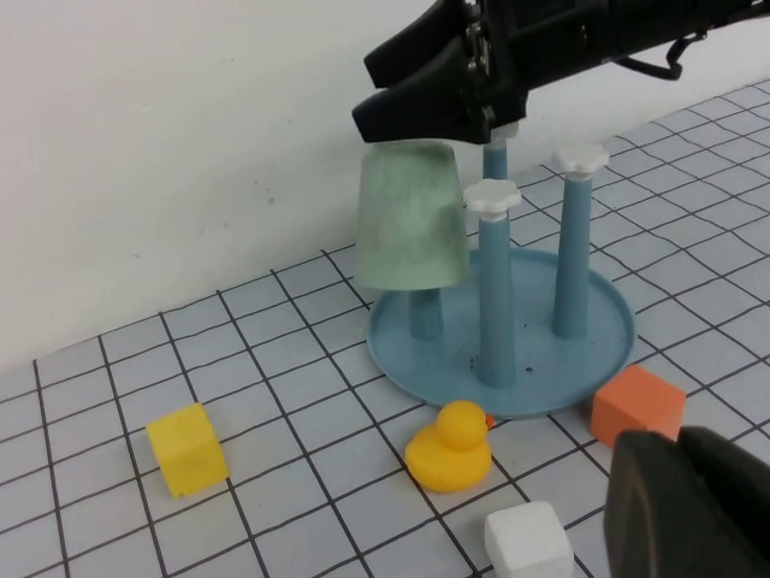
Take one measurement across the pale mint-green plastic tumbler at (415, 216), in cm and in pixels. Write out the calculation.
Physical size ≈ 7.1 cm
Edges: (357, 216), (463, 216)
Size in pixels = 463 − 357 = 106 px
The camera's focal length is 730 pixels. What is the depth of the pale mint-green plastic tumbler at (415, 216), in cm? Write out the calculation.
Depth = focal length × physical size ÷ size in pixels = 730 × 7.1 ÷ 106 = 48.9 cm
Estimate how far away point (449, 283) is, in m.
0.501
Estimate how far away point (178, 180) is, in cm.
58.6
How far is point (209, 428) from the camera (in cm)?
44.6
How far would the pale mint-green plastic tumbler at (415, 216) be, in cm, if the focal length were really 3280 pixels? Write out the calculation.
Depth = focal length × physical size ÷ size in pixels = 3280 × 7.1 ÷ 106 = 219.7 cm
